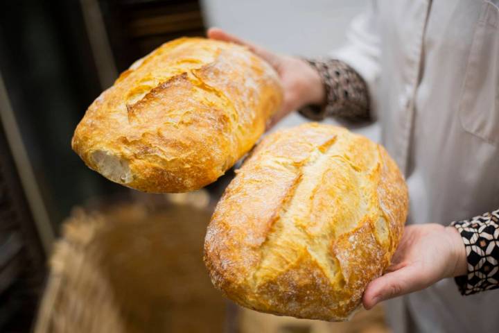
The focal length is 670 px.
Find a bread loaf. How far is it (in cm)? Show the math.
Position in the image: (178, 115)
Edges: (82, 159), (276, 73)
Apparent size = √((276 − 82)² + (159 − 73)²) = 212 px
Physical size ≈ 25.0 cm
Distance from the camera = focal length × physical size / apparent size = 670 × 25.0 / 212 = 79.0 cm
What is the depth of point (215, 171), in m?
0.792
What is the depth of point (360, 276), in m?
0.733
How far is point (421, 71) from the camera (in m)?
0.913
